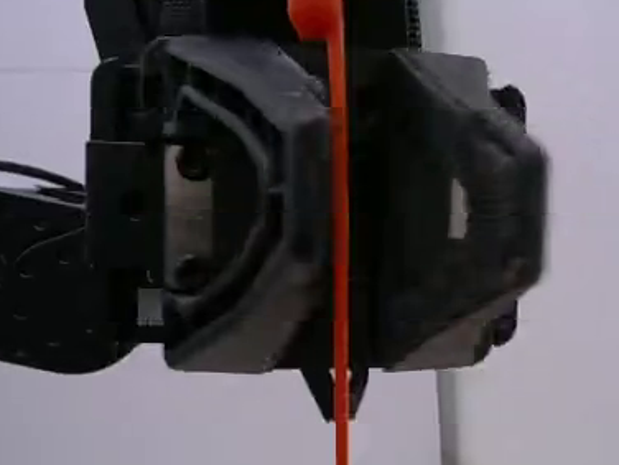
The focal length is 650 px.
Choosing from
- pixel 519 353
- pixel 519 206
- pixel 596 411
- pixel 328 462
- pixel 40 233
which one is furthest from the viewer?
pixel 328 462

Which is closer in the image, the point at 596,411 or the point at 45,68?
the point at 596,411

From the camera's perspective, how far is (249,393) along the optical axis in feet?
2.768

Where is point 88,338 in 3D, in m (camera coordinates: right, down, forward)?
(-0.071, 0.034, 0.210)

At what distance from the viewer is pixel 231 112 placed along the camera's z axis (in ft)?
0.347

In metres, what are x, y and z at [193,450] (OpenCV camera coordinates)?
(-0.149, 0.281, 0.823)

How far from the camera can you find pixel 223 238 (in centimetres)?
12.6

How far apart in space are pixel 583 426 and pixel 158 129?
651 mm

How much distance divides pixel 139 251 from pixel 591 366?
60.4cm

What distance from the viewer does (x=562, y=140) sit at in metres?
0.669

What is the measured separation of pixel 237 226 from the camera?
0.124 m

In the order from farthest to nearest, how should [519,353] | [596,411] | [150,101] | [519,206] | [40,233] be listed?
[519,353] → [596,411] → [40,233] → [150,101] → [519,206]

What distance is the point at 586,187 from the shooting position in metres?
0.637

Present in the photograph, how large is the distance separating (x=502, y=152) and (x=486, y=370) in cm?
81.5

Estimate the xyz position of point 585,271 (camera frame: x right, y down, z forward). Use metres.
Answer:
(0.283, 0.040, 0.646)

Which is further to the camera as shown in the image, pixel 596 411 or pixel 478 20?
pixel 478 20

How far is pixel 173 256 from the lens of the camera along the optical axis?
13.0cm

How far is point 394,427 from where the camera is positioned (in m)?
0.911

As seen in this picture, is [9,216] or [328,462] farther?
[328,462]

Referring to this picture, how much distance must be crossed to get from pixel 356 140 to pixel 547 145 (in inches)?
24.04

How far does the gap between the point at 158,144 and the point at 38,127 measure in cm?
69.5

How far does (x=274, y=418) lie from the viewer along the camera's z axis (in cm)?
85.4

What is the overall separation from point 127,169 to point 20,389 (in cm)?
71.6
